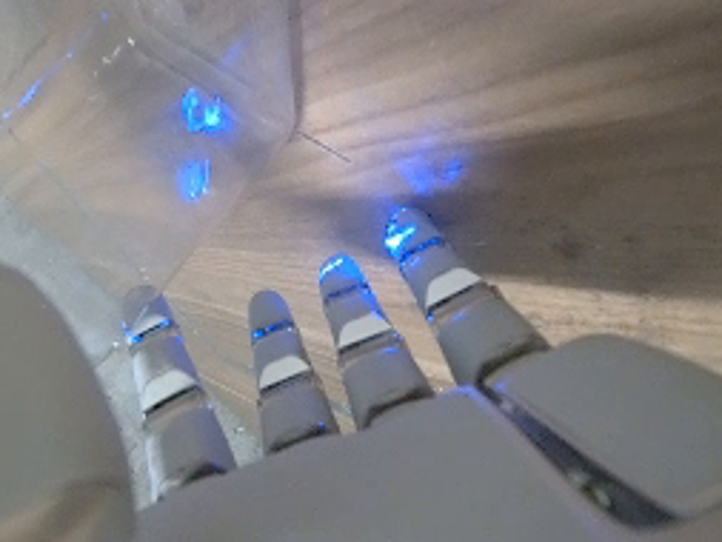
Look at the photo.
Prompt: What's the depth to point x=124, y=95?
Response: Roughly 154 mm.

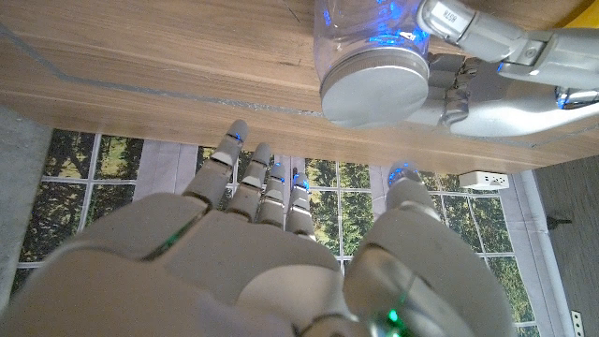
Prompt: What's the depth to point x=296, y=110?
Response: Roughly 426 mm.

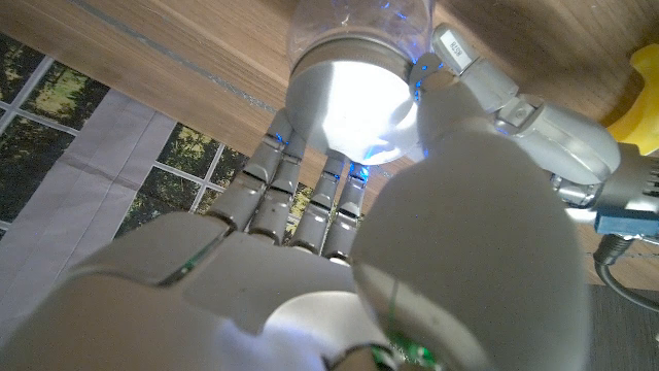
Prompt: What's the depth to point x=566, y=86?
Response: Roughly 217 mm.

